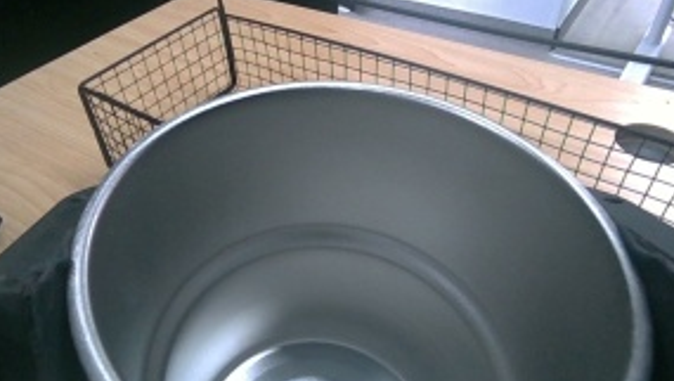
| viewer distance to the spot at pixel (424, 86) | 47.7 centimetres |
| viewer distance to the spot at pixel (393, 147) | 11.1 centimetres |
| viewer distance to the spot at pixel (31, 299) | 6.0 centimetres |
| viewer distance to the spot at pixel (433, 344) | 11.6 centimetres |
| viewer distance to the spot at pixel (5, 15) | 108.1 centimetres |
| viewer distance to the spot at pixel (34, 211) | 36.1 centimetres |
